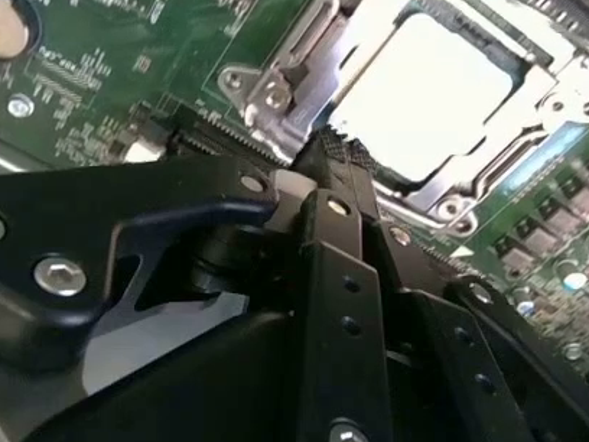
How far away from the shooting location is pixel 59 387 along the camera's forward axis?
7.0cm

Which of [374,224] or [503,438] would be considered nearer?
[503,438]

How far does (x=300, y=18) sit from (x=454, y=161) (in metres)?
0.065

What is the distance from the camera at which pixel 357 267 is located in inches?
3.85

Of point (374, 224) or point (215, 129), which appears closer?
point (374, 224)

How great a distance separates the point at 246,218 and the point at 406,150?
85 millimetres

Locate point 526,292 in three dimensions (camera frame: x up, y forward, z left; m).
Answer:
(-0.027, 0.217, -0.087)

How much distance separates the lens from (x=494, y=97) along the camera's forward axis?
164 mm

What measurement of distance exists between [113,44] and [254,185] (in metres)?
0.085

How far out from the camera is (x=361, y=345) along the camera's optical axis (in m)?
0.080

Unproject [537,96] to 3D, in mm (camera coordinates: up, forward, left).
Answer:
(36, 164, -71)

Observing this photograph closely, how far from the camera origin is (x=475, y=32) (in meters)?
0.157

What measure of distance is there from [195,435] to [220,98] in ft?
0.421

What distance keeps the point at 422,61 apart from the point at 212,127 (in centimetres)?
6.7

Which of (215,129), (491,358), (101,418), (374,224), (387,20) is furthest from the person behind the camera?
(215,129)

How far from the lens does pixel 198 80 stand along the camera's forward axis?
17.3 cm

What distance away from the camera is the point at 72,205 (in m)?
0.082

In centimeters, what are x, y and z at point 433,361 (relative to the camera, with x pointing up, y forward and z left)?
(-2.1, 8.8, -2.1)

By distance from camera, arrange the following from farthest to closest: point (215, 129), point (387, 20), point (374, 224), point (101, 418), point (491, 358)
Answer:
point (215, 129)
point (387, 20)
point (374, 224)
point (491, 358)
point (101, 418)

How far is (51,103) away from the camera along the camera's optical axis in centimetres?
18.0

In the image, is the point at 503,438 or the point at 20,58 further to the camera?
the point at 20,58

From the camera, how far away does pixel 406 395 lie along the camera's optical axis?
8.5cm
